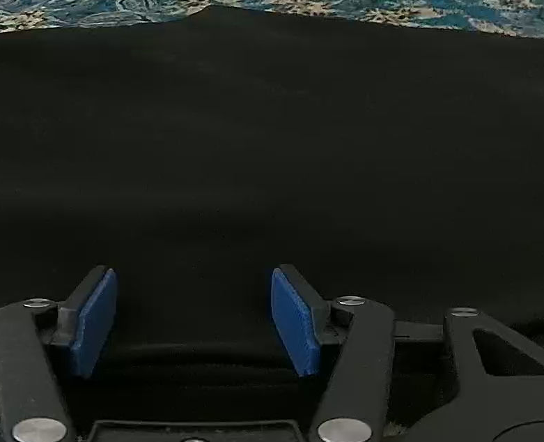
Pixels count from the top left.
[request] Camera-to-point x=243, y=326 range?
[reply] Approx. 14.6 cm
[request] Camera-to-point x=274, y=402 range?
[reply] Approx. 13.4 cm
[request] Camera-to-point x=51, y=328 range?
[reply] Approx. 9.8 cm
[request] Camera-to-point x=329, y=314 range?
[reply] Approx. 10.9 cm
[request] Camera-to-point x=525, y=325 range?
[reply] Approx. 14.6 cm
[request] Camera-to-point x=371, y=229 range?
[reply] Approx. 17.1 cm
